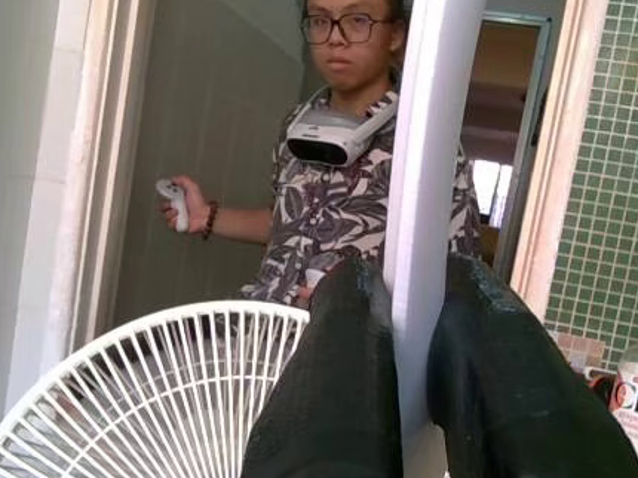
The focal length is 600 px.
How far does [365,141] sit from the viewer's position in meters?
1.064

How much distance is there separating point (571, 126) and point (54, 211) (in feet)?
2.827

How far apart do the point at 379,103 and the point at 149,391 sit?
0.806m

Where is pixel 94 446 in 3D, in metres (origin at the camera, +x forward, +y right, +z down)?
(0.371, -0.136, 0.125)

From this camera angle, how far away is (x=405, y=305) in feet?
0.249

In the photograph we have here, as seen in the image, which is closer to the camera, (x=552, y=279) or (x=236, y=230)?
(x=552, y=279)

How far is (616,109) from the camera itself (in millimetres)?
982

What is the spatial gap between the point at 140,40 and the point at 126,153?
19.5 cm

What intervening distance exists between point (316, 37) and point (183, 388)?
809 millimetres

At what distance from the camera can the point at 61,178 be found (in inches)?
40.43

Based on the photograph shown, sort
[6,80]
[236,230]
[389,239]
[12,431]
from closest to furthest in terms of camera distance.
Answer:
[389,239] → [12,431] → [6,80] → [236,230]

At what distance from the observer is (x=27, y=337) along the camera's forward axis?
1.055m

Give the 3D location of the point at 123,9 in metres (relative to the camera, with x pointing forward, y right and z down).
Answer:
(1.027, -0.327, -0.385)

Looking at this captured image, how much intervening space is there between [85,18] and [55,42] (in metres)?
0.065

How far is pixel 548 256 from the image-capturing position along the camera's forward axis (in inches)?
37.49

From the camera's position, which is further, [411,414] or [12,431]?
[12,431]

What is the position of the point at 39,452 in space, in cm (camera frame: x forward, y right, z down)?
(35.7, -16.1, 12.3)

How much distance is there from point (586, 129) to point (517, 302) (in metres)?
1.031

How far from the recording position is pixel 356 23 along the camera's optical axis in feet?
3.347

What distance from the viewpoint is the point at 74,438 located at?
0.368 metres

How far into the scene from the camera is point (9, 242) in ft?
3.293

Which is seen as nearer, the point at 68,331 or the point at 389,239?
the point at 389,239

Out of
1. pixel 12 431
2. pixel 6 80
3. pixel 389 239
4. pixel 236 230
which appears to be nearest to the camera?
pixel 389 239
